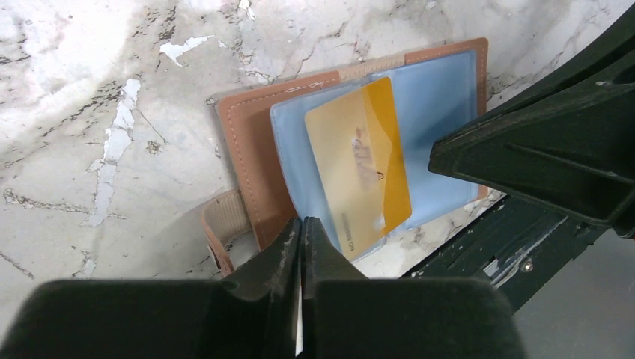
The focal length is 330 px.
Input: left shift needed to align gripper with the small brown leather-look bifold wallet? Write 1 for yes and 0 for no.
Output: 1
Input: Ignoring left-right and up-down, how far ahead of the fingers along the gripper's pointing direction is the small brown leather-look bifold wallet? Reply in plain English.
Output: Around 0.8 centimetres to go.
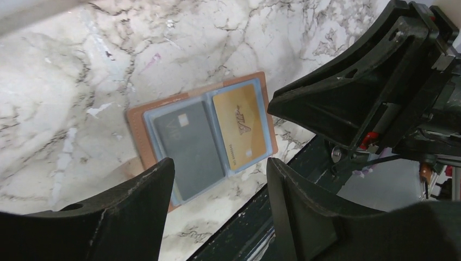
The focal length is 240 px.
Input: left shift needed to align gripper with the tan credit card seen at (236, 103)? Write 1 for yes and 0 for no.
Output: 0
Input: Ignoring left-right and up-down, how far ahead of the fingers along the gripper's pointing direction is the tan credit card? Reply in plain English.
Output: Around 11.0 centimetres to go.
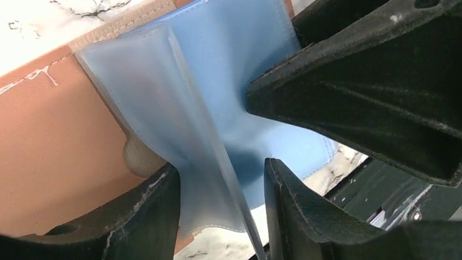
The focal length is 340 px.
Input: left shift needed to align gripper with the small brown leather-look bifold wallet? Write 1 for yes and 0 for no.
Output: 1
